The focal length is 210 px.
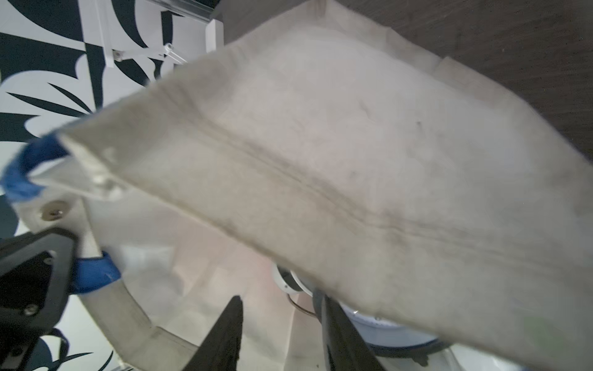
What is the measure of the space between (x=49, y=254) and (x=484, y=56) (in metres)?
0.36

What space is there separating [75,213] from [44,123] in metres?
0.55

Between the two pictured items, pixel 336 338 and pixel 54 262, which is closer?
pixel 336 338

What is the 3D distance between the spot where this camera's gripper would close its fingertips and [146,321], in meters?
0.19

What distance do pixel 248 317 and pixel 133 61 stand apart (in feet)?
2.12

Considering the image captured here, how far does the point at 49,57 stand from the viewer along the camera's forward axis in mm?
459

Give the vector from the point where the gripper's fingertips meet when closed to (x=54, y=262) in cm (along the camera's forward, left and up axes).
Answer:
(4.7, 16.1, 0.2)

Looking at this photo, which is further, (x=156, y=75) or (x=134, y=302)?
(x=156, y=75)

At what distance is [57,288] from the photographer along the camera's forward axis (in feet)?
0.49

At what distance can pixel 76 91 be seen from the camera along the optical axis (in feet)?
1.63

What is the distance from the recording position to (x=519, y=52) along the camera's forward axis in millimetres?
162

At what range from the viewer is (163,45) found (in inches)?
22.47

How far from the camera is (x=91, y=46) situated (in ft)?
1.61

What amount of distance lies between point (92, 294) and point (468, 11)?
38.8 centimetres

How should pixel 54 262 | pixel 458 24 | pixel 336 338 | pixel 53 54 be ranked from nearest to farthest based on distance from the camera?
1. pixel 336 338
2. pixel 54 262
3. pixel 458 24
4. pixel 53 54

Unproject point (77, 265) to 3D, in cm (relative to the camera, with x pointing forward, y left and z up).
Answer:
(15.1, 15.4, -5.4)

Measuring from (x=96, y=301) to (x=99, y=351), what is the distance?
66.0 cm

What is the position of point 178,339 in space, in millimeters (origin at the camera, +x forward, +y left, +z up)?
(213, 113, -147)

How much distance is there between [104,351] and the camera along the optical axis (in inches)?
23.34

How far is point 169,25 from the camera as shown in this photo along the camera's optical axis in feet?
1.86

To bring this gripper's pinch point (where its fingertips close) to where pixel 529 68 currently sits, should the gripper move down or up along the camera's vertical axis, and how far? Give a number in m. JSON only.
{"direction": "up", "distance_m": 0.134}

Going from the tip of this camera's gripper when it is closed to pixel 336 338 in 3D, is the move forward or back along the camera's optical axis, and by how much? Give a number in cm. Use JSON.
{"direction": "back", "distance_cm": 2.4}

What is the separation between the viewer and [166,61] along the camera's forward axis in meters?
0.58

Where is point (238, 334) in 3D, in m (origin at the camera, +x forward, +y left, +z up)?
(0.083, 0.020, -0.055)

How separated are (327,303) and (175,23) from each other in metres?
0.75

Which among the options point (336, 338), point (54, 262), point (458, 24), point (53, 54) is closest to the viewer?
point (336, 338)

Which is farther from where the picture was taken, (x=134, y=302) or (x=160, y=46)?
(x=160, y=46)
